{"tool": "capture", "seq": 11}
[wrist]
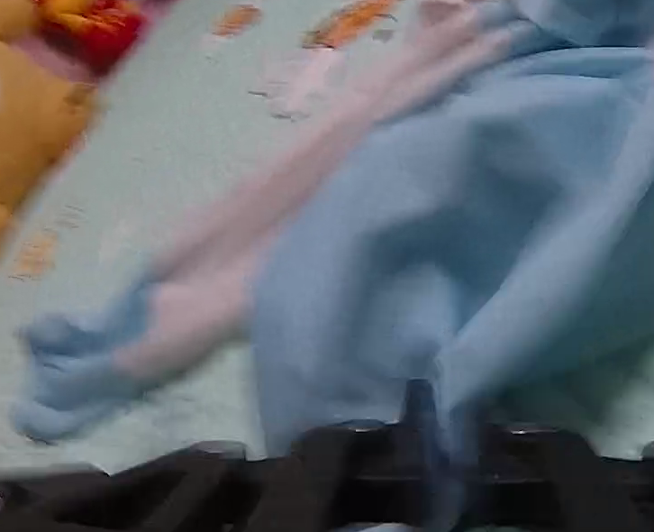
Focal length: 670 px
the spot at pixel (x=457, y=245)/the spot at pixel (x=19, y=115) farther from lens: the spot at pixel (x=19, y=115)
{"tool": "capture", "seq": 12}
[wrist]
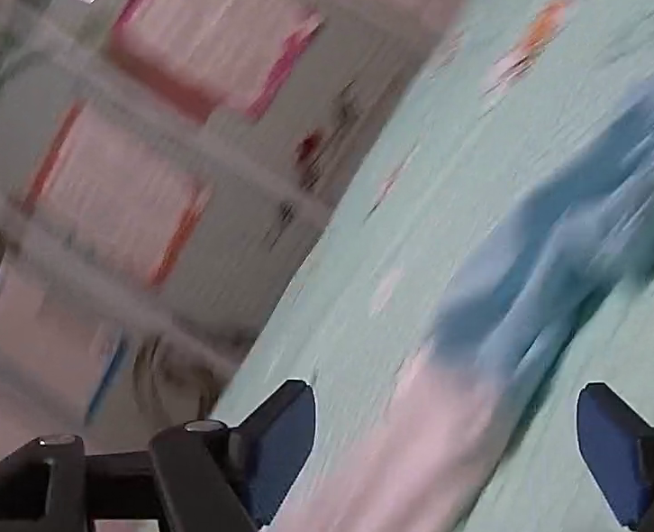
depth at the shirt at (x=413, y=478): 227 mm
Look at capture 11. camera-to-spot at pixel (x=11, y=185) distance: 956 mm
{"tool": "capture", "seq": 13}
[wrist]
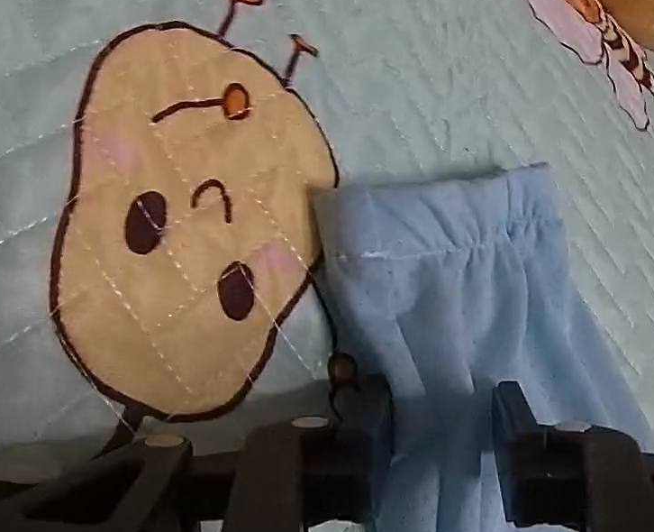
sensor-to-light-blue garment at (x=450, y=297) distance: 164 mm
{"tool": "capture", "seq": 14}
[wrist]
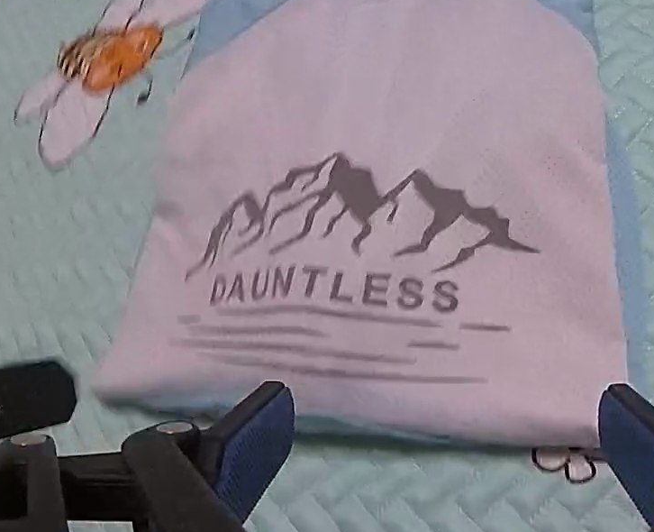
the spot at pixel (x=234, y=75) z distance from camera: 361 mm
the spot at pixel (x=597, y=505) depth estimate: 231 mm
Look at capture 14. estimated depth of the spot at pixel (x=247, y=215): 315 mm
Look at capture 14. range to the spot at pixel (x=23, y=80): 479 mm
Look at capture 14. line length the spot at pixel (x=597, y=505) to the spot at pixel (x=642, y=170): 152 mm
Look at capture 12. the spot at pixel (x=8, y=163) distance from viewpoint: 2297 mm
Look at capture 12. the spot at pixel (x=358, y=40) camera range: 2093 mm
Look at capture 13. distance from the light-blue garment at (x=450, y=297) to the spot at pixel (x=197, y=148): 71 mm
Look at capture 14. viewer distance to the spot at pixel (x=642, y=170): 282 mm
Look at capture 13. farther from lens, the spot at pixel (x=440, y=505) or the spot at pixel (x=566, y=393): the spot at pixel (x=566, y=393)
